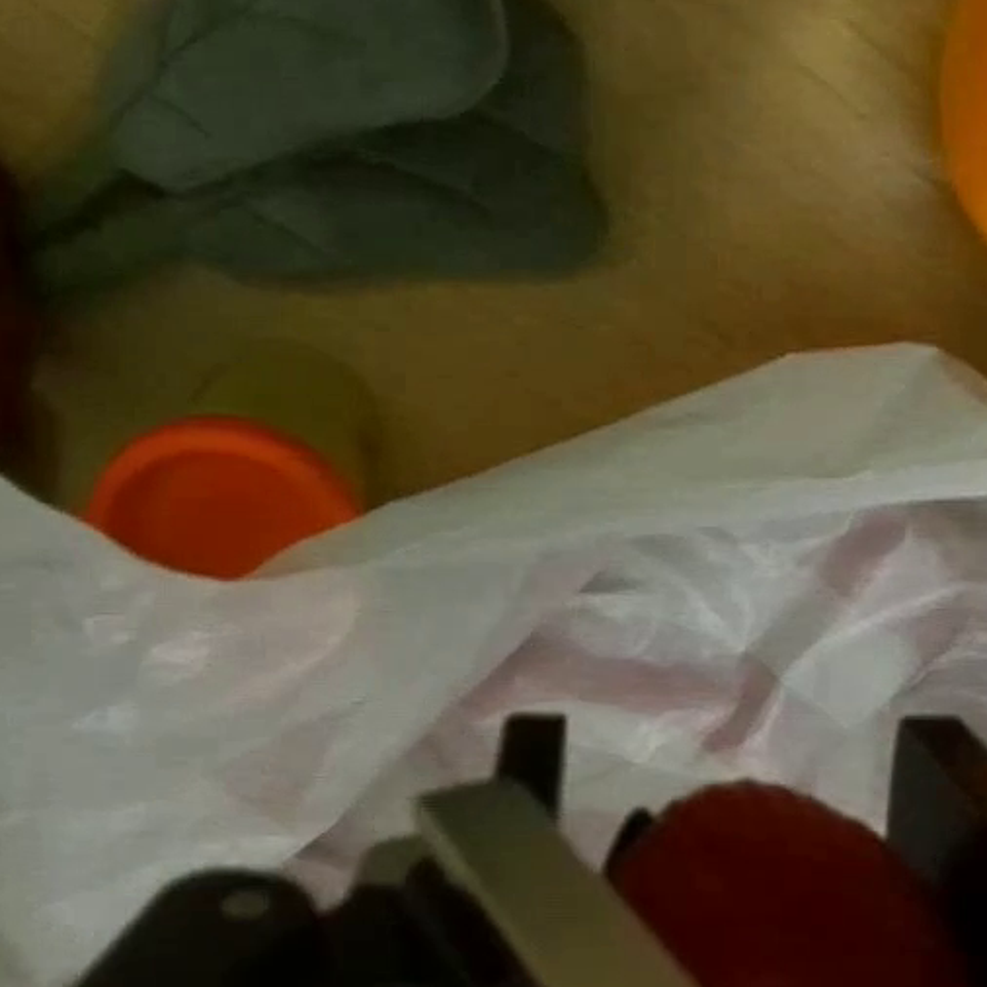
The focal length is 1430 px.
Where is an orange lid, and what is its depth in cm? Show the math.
Location: (221, 492)
Edge pixels: (111, 462), (322, 532)
Apparent size = √((322 - 111)² + (532 - 462)²) = 222 px
Actual size ≈ 3.8 cm
Distance from the camera = focal length · actual size / apparent size = 1430 · 3.8 / 222 = 24.5 cm
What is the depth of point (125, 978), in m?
0.104
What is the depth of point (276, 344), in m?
0.287
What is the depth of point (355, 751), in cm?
29.5
